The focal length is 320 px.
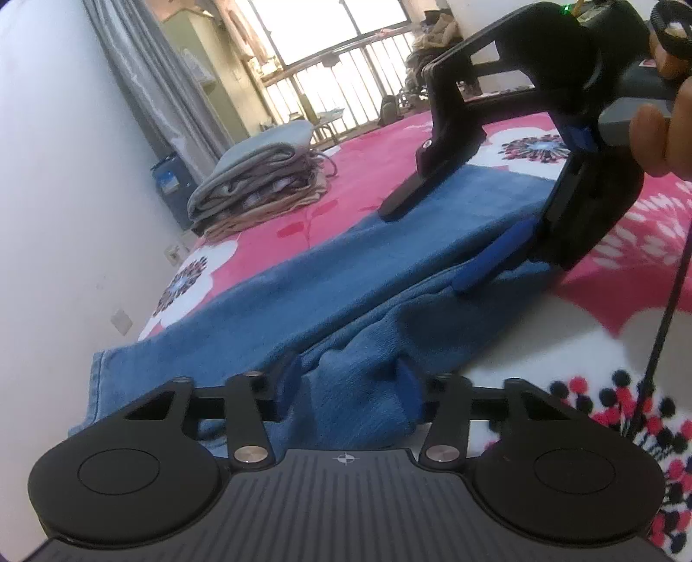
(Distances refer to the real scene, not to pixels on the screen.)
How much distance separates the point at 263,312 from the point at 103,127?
63.54 inches

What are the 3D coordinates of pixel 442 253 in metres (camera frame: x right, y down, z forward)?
(0.059, -0.019, 0.194)

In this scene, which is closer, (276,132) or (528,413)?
(528,413)

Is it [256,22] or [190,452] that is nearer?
[190,452]

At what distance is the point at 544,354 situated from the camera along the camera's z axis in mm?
151

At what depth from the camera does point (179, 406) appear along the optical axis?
77mm

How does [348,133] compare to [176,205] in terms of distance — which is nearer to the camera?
[176,205]

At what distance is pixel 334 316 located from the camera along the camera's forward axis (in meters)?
0.19

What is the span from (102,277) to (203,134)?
904 mm

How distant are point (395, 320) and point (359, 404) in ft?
0.16

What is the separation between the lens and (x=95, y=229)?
1008 mm

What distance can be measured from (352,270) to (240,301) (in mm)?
97

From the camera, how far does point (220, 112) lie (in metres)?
1.65

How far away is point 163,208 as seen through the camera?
145.6cm

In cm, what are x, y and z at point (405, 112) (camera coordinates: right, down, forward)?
(42.8, -127.7, 213.9)

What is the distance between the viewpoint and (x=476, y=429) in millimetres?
139

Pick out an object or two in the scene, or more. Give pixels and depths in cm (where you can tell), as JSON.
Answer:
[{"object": "pink floral blanket", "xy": [649, 242]}, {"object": "blue container", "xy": [170, 184], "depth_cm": 140.3}]

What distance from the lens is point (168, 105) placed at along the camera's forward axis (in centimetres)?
128.3
